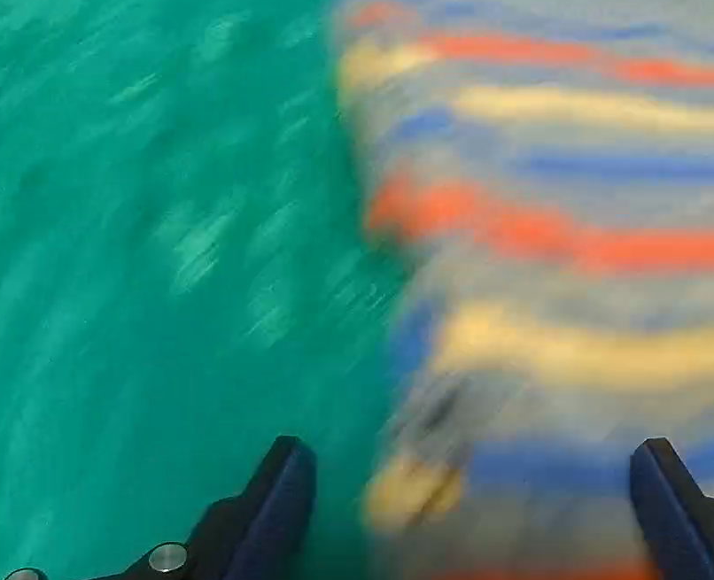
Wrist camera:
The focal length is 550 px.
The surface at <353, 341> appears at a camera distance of 13 cm.
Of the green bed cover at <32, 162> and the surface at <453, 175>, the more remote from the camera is the green bed cover at <32, 162>.
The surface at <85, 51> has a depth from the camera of 21 cm.
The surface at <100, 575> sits 11 cm from the camera.
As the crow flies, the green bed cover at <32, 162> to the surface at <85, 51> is 7 cm.
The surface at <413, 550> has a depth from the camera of 10 cm.
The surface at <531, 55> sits 18 cm from the camera.
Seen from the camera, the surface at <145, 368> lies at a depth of 13 cm.
